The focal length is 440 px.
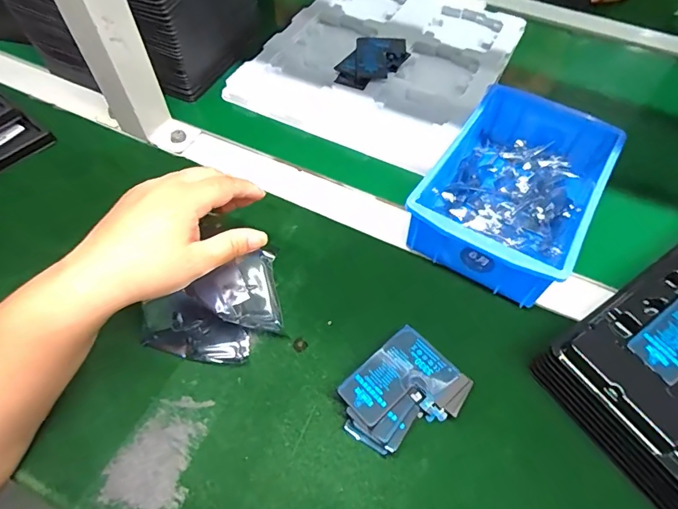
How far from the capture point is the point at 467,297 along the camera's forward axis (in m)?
0.379

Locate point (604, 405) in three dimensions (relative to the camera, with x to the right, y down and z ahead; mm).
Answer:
(179, 102, 300)

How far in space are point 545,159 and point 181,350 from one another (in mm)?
397

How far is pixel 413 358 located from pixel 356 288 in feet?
0.276

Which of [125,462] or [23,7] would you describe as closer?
[125,462]

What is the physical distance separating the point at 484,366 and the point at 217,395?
205 mm

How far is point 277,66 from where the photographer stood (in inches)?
21.67

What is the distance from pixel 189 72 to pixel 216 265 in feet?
0.972

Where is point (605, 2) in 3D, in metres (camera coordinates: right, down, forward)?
(0.387, -0.365, 0.643)

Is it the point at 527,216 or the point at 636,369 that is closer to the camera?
the point at 636,369

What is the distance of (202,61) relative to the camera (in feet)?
1.689

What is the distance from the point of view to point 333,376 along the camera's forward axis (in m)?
0.343

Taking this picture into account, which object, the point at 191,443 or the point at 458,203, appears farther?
the point at 458,203

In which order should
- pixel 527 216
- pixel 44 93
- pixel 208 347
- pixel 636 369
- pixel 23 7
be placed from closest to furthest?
pixel 636 369, pixel 208 347, pixel 527 216, pixel 23 7, pixel 44 93

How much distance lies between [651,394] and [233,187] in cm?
30.6

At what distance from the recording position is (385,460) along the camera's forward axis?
0.309 meters

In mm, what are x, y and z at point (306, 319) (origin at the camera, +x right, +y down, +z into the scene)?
(-27, 54, 368)

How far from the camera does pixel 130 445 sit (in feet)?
1.032

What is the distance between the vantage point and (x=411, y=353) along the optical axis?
32.8 centimetres

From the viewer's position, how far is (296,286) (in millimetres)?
384

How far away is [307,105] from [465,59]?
0.720 feet

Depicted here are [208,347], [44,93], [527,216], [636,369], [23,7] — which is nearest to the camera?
[636,369]

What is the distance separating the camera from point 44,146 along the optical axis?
1.565 ft
